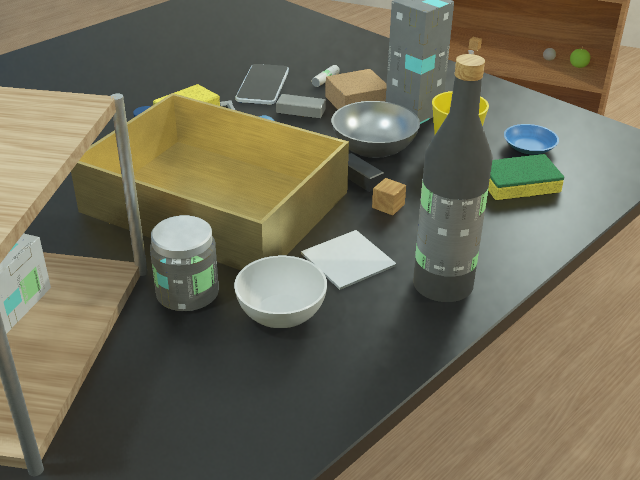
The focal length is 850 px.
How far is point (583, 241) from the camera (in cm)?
114.8
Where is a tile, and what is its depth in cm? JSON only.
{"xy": [348, 259], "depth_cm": 110.4}
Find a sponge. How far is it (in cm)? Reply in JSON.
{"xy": [524, 177], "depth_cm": 122.6}
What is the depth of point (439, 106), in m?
1.324
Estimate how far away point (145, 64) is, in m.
1.588
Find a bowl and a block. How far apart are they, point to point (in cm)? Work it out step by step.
Bowl: pixel (531, 138), depth ~ 136.7 cm
Block: pixel (389, 196), depth ~ 117.8 cm
Difference in the image plane ~ 26.4 cm
Depth difference = 136.7 - 117.8 = 18.9 cm
Straight-line distance = sqrt(difference in the image plane**2 + depth difference**2) = sqrt(26.4**2 + 18.9**2) = 32.5 cm
